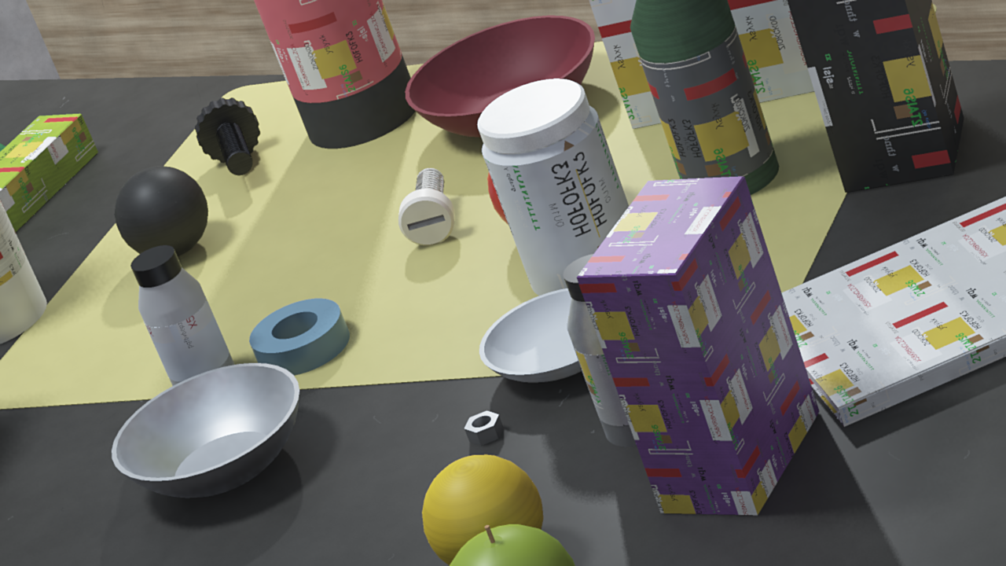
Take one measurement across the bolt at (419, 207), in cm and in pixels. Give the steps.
Real span ~ 3.6 cm
Opposite edges: (400, 207), (453, 207)
Span in pixels = 453 - 400 = 53 px
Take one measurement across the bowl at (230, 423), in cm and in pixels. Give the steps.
Real span ~ 11.8 cm
Opposite edges: (125, 476), (298, 389)
Span in pixels = sqrt((298 - 125)**2 + (476 - 389)**2) = 194 px
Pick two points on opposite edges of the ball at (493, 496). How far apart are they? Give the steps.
Real span ~ 6.3 cm
Opposite edges: (423, 524), (532, 481)
Span in pixels = sqrt((532 - 423)**2 + (524 - 481)**2) = 117 px
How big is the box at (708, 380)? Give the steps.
Real span ~ 19.0 cm
Opposite edges: (646, 183), (752, 515)
Span in pixels = sqrt((752 - 646)**2 + (515 - 183)**2) = 349 px
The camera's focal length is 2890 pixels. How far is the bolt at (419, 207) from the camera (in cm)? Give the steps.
Depth = focal length * real span / span in pixels = 2890 * 3.6 / 53 = 196.3 cm
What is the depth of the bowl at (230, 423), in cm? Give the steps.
Depth = focal length * real span / span in pixels = 2890 * 11.8 / 194 = 175.8 cm
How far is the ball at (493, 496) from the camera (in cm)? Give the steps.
Depth = focal length * real span / span in pixels = 2890 * 6.3 / 117 = 155.6 cm
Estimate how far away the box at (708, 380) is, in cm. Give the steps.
Depth = focal length * real span / span in pixels = 2890 * 19.0 / 349 = 157.3 cm
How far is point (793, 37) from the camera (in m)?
1.96
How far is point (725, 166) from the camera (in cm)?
187.0
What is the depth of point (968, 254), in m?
1.71
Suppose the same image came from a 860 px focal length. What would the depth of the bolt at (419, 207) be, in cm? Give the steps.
Depth = focal length * real span / span in pixels = 860 * 3.6 / 53 = 58.4 cm
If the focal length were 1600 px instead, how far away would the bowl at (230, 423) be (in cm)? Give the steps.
Depth = focal length * real span / span in pixels = 1600 * 11.8 / 194 = 97.3 cm
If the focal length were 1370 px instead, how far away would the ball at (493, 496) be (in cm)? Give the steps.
Depth = focal length * real span / span in pixels = 1370 * 6.3 / 117 = 73.8 cm
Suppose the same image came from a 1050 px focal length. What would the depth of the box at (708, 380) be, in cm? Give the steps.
Depth = focal length * real span / span in pixels = 1050 * 19.0 / 349 = 57.2 cm
